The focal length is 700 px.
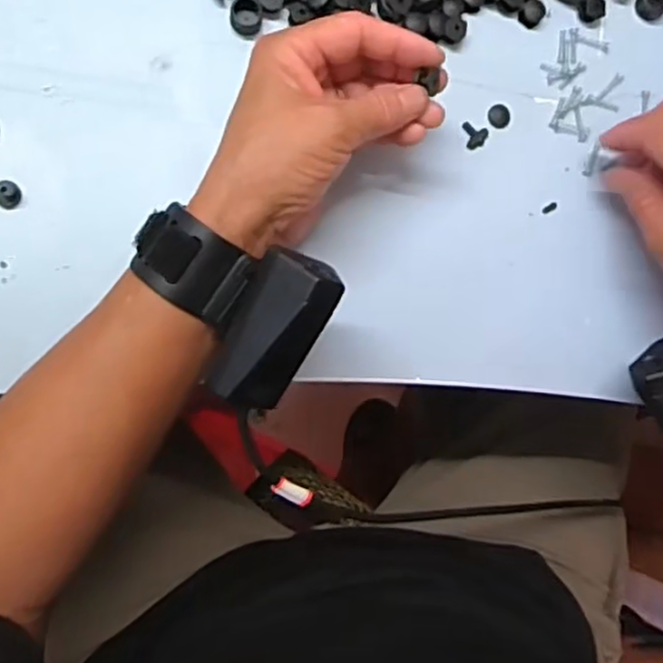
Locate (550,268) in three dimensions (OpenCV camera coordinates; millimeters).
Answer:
(124, -36, 395)

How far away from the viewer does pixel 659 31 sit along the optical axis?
0.411m

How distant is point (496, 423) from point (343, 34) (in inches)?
13.20

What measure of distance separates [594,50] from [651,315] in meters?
0.156

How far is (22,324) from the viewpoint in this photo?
1.104 ft

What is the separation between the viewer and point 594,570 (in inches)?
20.33

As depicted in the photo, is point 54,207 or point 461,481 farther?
point 461,481

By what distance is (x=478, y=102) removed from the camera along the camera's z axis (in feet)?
1.276

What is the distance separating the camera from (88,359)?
297 mm

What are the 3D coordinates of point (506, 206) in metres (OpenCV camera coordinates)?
(0.098, -0.070, 0.391)

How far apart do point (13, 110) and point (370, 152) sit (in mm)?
185

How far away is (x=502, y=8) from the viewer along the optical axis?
15.40 inches

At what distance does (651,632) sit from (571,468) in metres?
0.300

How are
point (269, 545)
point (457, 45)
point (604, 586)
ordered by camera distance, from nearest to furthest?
1. point (457, 45)
2. point (269, 545)
3. point (604, 586)

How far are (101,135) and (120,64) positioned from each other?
39 millimetres

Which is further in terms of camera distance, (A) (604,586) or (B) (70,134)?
(A) (604,586)

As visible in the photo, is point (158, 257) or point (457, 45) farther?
point (457, 45)

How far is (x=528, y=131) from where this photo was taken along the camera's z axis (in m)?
0.395

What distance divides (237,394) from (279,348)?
0.028 meters

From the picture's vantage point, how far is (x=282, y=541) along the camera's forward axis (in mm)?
478

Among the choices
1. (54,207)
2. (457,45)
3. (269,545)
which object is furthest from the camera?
(269,545)

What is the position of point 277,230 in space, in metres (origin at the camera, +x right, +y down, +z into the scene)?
(-0.024, -0.045, 0.309)

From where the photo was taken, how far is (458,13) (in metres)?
0.385
